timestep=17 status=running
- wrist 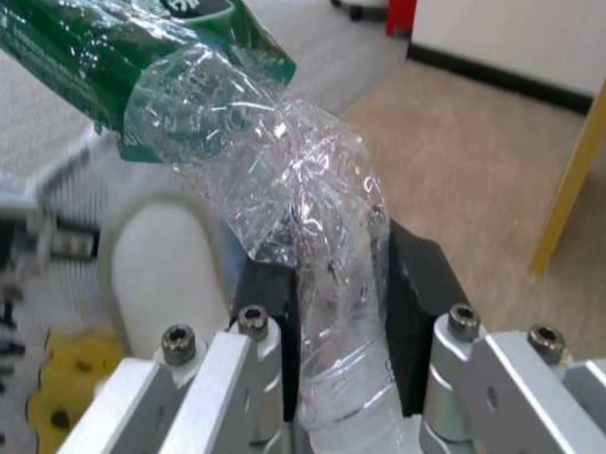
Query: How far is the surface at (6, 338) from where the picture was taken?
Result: approximately 209 millimetres
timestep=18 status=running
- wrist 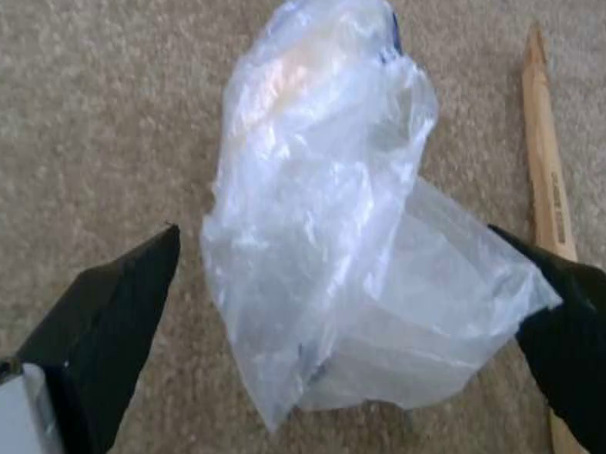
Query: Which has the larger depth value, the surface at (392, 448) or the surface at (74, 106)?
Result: the surface at (74, 106)
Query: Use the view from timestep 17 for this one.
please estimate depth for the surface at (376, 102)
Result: approximately 1130 millimetres
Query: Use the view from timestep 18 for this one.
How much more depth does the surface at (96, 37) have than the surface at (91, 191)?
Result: approximately 40 millimetres
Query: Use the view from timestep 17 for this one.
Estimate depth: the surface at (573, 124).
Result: approximately 1068 millimetres
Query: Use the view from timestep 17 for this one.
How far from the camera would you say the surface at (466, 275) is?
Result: approximately 682 millimetres
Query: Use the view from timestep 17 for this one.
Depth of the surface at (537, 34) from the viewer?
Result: approximately 1086 millimetres
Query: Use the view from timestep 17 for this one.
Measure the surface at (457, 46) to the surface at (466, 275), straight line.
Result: approximately 778 millimetres
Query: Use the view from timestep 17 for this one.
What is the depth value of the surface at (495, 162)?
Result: approximately 925 millimetres
